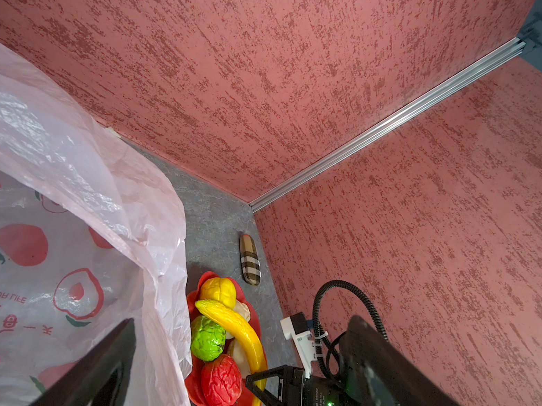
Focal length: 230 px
The bag at pixel 26,284 lies ahead of the gripper tips, along the gripper axis, by 5.7 inches.
Getting the TCP in line with the green fruit at pixel 208,333 takes 2.3 inches to the left and 11.7 inches down.
To center the red fruit at pixel 220,375 on the tool axis, the gripper moves 1.4 inches to the left and 13.3 inches down.
The forward distance from the fingertips along the tool axis to the red fruit at pixel 220,375 is 6.3 inches.
Projected onto the approach axis, the distance from the fingertips to the green fruit at pixel 208,333 comes to 8.0 inches.
